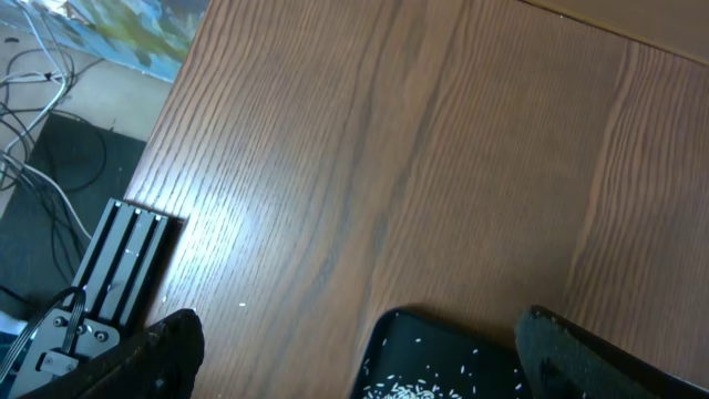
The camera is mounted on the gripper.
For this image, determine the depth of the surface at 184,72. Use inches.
14.6 in, roughly.
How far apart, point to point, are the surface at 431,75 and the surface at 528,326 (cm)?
It's about 33.9 cm.
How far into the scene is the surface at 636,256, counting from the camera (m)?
The depth is 0.366 m.
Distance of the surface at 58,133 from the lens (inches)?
Estimated at 45.2 in.
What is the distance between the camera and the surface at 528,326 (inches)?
3.4 in from the camera.
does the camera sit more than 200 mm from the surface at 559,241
Yes
